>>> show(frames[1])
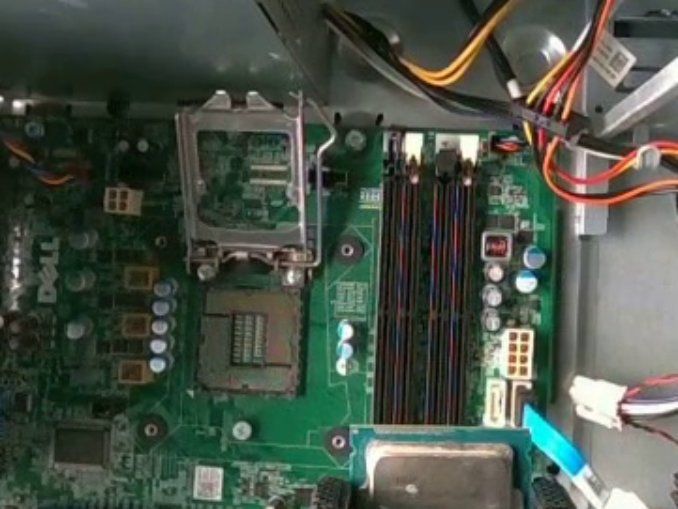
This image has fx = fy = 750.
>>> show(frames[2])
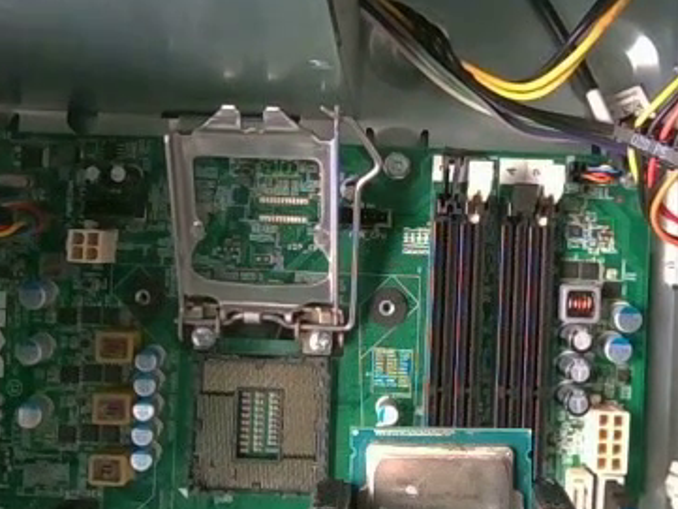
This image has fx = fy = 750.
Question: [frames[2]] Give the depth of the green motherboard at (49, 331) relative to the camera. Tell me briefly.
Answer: 235 mm or so.

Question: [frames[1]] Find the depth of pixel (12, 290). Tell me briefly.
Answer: 308 mm from the camera.

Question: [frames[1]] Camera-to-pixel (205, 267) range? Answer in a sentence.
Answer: It's roughly 297 mm from the lens.

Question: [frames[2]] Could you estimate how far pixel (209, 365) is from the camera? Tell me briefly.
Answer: Depth: 231 mm.

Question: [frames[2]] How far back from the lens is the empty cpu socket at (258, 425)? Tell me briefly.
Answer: About 230 mm.

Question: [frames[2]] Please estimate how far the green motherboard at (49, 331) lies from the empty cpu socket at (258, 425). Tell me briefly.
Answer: About 71 mm, straight-line.

